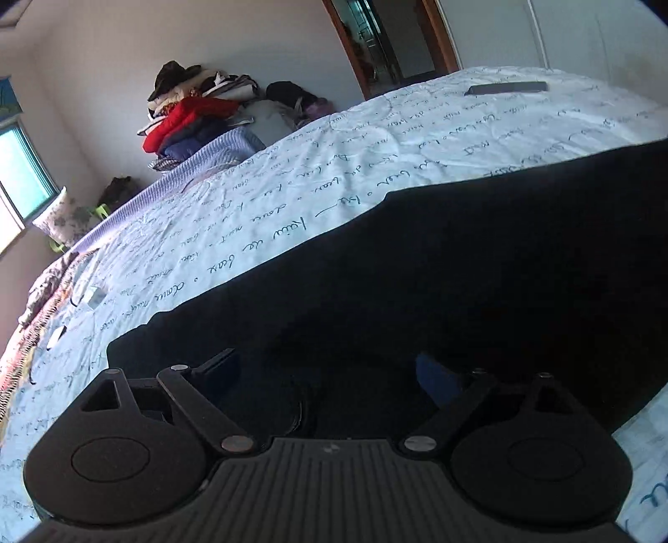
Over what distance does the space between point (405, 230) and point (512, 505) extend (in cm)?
19.6

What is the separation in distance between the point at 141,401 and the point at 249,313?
0.471 feet

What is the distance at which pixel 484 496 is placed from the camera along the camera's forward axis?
42mm

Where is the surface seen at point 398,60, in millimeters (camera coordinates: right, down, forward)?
(876, -2799, 3213)

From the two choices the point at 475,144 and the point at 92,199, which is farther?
the point at 92,199

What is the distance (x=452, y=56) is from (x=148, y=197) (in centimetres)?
166.7

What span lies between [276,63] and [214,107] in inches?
29.94

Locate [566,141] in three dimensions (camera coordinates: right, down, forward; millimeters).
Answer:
(252, -146, 236)

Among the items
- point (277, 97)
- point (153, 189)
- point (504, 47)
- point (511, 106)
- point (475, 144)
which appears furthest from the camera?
point (277, 97)

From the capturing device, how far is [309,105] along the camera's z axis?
2.106 m

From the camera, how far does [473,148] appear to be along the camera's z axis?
0.295 metres

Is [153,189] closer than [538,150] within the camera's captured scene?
No

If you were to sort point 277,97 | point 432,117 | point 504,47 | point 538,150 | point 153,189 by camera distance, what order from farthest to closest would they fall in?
point 277,97
point 153,189
point 504,47
point 432,117
point 538,150

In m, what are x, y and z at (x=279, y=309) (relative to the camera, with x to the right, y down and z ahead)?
(-0.036, 0.021, 0.212)

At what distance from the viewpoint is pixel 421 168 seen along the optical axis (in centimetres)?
30.2

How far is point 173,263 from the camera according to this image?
381 millimetres

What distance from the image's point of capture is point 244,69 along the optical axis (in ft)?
6.703

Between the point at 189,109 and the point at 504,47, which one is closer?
the point at 504,47

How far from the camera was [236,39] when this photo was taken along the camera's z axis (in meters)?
1.862

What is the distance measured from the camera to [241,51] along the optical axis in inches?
76.19

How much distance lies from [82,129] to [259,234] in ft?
10.531

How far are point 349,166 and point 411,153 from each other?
0.263ft

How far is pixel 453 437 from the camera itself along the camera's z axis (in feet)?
0.205
